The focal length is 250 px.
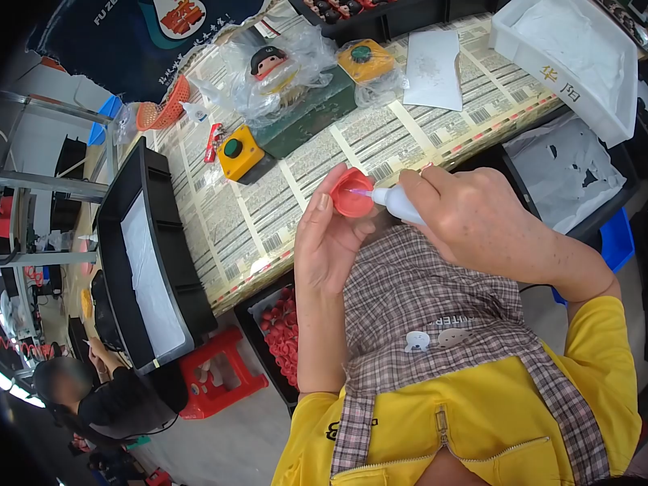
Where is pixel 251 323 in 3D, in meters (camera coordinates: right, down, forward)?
(-0.306, 0.328, 0.973)

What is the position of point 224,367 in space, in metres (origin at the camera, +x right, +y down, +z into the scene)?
(-0.705, 0.841, 1.469)

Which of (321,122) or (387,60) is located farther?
(321,122)

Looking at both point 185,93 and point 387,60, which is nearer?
point 387,60

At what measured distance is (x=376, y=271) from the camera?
1.643 feet

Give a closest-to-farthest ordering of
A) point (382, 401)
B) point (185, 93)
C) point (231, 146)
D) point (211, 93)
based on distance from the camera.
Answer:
point (382, 401) < point (231, 146) < point (211, 93) < point (185, 93)

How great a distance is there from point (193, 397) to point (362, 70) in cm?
134.1

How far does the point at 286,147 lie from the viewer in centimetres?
36.1

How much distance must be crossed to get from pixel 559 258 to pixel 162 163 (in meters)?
0.690

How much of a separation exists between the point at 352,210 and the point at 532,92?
377 millimetres

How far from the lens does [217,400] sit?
959mm

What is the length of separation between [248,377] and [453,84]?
150.7 cm

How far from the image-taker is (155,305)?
486mm

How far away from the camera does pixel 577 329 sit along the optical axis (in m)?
0.161

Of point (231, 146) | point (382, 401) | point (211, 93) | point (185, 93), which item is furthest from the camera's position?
point (185, 93)

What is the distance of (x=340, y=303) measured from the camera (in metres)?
0.301

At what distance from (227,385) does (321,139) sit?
1.723 meters

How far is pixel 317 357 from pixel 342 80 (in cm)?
39.0

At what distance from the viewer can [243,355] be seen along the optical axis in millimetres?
1281

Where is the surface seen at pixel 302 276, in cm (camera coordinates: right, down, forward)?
(-2.3, 3.6, 27.3)

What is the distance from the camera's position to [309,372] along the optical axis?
13.78 inches

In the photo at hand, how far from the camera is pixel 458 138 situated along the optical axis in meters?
0.295

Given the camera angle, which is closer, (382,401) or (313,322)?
(382,401)
